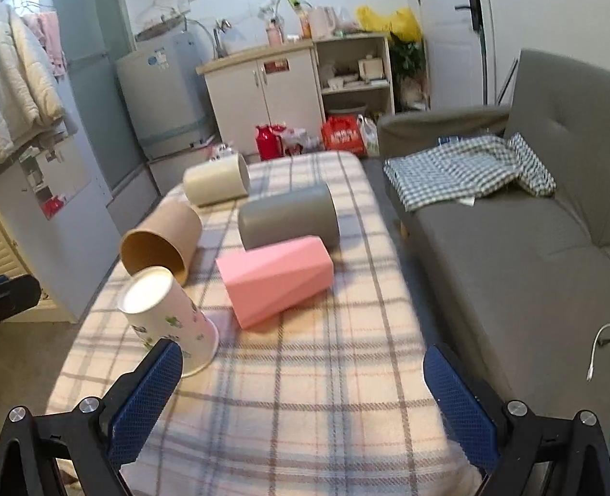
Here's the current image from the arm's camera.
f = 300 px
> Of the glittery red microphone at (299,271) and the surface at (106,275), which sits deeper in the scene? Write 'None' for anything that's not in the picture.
None
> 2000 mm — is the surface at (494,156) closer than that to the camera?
Yes
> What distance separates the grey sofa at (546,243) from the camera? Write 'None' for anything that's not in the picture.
About 537 mm
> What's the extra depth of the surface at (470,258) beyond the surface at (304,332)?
About 308 mm
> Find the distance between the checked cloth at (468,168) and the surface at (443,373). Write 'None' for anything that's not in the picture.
About 854 mm
